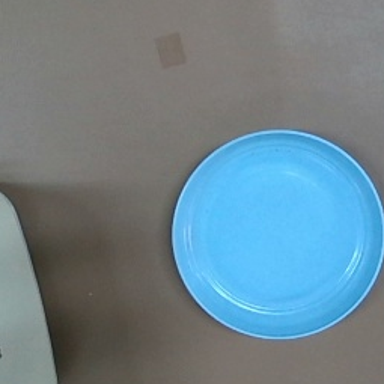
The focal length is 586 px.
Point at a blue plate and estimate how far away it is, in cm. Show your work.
Location: (280, 232)
Opposite edges: (279, 130), (279, 339)
Size in pixels = 339 - 130 = 209 px
Actual size: about 20.0 cm
Depth = focal length * actual size / size in pixels = 586 * 20.0 / 209 = 56.1 cm
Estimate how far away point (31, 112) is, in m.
0.563
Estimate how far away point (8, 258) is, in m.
0.516
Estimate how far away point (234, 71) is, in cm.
55.2
